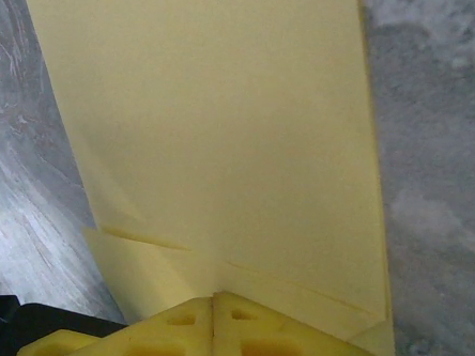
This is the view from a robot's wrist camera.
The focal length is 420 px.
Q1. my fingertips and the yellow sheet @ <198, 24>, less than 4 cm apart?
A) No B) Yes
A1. A) No

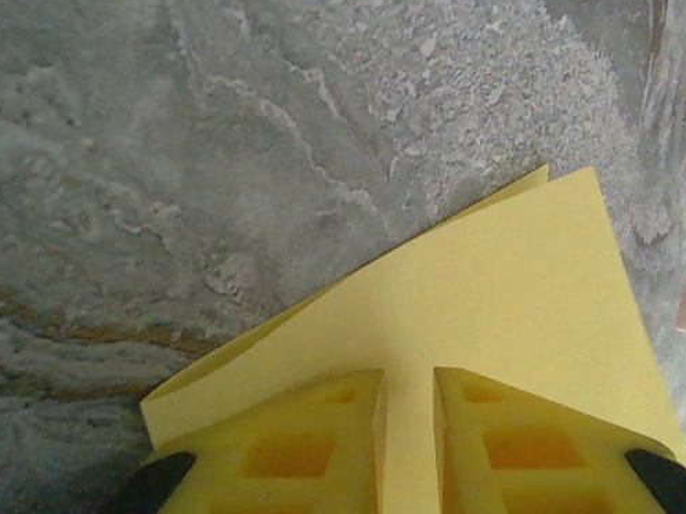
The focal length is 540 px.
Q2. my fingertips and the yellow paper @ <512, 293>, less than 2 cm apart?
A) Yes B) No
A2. B) No

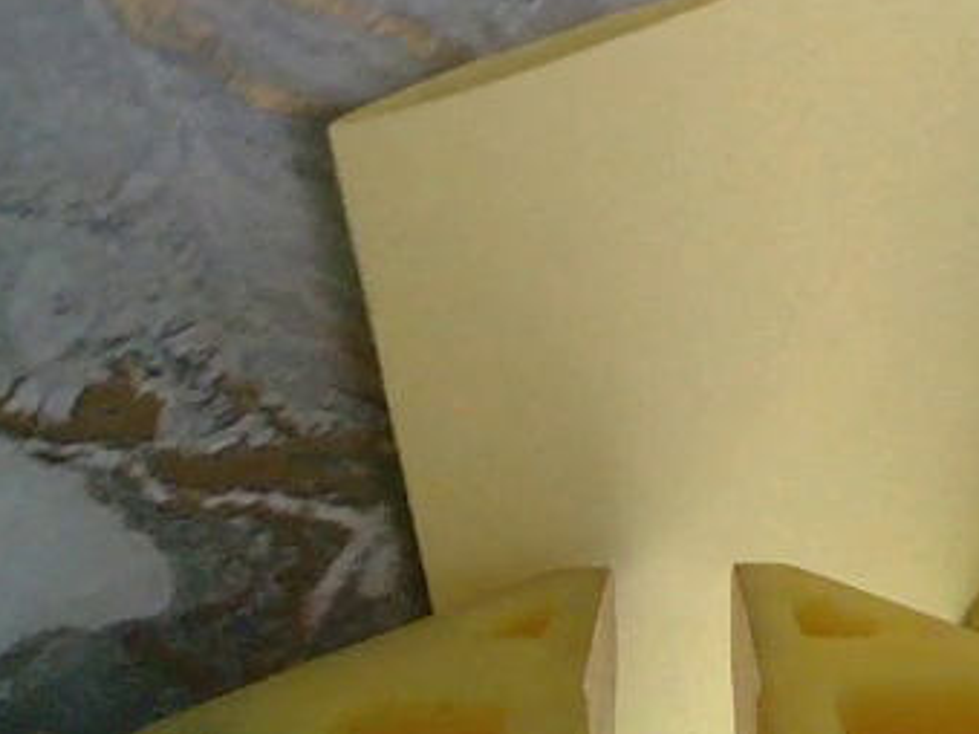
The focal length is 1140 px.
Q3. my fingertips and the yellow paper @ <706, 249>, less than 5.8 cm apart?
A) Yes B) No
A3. A) Yes

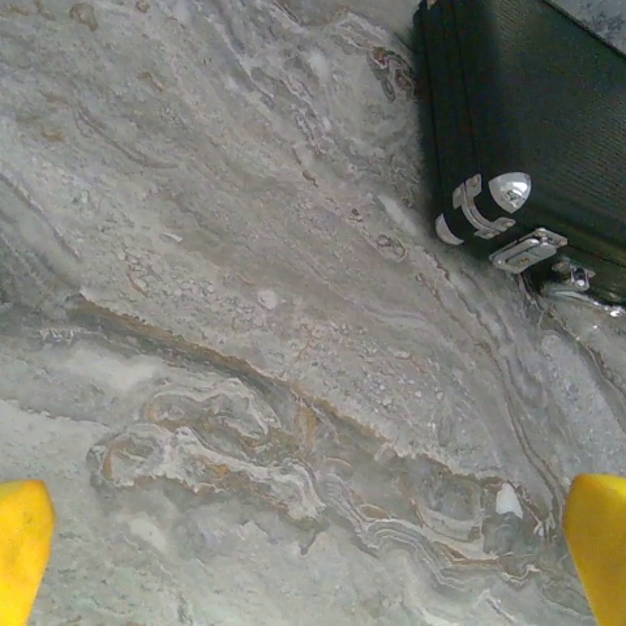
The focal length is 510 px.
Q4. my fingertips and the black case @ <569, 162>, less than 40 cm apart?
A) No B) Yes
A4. B) Yes

